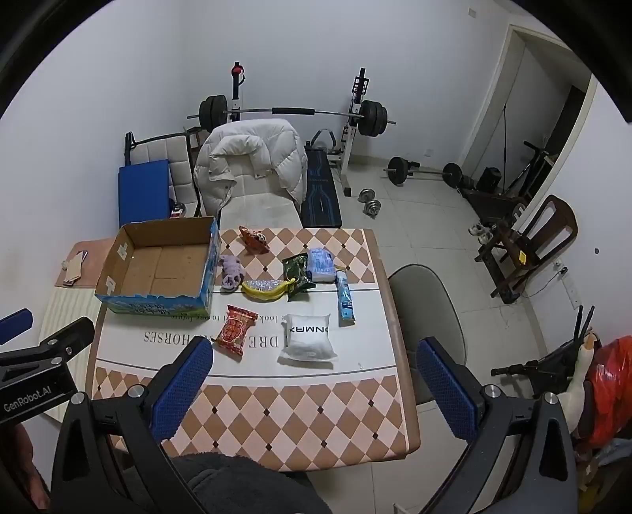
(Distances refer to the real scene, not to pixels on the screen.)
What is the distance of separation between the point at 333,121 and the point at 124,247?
2.050 m

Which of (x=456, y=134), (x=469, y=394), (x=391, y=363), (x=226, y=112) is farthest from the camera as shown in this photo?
(x=456, y=134)

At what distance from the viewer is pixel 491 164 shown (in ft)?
7.494

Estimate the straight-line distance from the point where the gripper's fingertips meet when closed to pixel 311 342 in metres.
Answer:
0.396

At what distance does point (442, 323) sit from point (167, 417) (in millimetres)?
568

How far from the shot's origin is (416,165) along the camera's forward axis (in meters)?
2.374

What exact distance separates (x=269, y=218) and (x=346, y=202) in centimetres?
97.3

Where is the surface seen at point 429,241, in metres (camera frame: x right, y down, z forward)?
(0.947, -0.220, 1.829)

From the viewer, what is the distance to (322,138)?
2.075 meters

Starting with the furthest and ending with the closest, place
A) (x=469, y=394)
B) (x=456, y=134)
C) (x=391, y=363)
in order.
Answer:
1. (x=456, y=134)
2. (x=391, y=363)
3. (x=469, y=394)

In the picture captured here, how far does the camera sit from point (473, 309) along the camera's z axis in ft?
4.863

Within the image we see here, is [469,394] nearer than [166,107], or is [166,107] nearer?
[469,394]

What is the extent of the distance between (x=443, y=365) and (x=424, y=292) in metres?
0.536

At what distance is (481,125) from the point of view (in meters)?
1.861

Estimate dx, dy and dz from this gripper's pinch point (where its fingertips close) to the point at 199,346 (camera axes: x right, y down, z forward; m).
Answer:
(-0.054, 0.000, -0.029)

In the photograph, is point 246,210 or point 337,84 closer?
point 246,210

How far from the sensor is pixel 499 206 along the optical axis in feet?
7.540

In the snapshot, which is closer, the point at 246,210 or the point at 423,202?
the point at 246,210

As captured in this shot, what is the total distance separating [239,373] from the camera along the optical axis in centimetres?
49.5

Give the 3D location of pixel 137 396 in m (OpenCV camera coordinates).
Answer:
(-0.065, 0.047, 0.063)

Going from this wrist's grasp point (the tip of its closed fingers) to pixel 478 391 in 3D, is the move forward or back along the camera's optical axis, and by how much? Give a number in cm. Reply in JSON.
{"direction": "back", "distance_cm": 6.1}

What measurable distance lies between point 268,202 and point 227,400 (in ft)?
3.410

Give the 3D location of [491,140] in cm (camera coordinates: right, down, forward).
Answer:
(209.2, -150.6, 200.3)

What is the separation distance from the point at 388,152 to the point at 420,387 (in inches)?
95.05

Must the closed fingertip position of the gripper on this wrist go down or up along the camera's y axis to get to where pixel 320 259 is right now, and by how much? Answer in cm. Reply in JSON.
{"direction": "up", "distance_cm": 5.9}

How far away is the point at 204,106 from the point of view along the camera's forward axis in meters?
1.373

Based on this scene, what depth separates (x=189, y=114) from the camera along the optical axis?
1.681 metres
